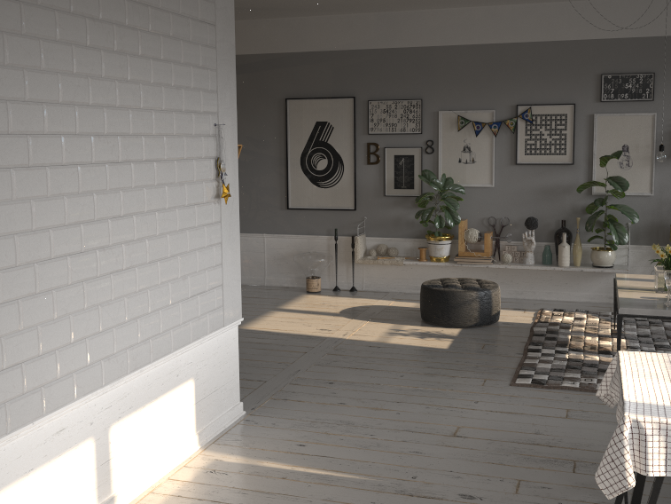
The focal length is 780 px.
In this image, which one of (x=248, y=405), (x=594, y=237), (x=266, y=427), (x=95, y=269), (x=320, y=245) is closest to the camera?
(x=95, y=269)

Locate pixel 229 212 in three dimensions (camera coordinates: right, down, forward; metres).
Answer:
(-0.61, -0.23, 4.51)

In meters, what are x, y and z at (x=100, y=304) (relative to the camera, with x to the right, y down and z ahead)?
(-1.01, 0.23, 3.40)

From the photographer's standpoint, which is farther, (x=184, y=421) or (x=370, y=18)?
(x=370, y=18)

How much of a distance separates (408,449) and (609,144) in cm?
466

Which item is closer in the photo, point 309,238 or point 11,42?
point 11,42

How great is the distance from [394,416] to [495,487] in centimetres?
107

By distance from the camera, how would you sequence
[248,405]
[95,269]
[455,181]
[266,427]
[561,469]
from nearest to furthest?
[95,269], [561,469], [266,427], [248,405], [455,181]

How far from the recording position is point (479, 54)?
7974 mm

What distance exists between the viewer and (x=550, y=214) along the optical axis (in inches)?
314

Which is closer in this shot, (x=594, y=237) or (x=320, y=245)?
(x=594, y=237)

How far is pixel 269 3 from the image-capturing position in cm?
773

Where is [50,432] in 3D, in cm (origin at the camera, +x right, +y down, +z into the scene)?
(-113, 71, 315)

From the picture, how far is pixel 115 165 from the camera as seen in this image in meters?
3.45

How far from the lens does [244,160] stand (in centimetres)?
898

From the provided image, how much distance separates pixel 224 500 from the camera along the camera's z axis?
3.67 meters

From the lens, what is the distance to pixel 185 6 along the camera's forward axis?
3953 mm

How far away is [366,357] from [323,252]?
9.59 feet

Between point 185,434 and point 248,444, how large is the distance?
36 centimetres

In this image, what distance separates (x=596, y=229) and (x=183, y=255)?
501cm

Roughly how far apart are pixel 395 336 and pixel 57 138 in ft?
13.4

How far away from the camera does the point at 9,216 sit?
285cm

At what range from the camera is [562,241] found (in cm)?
778
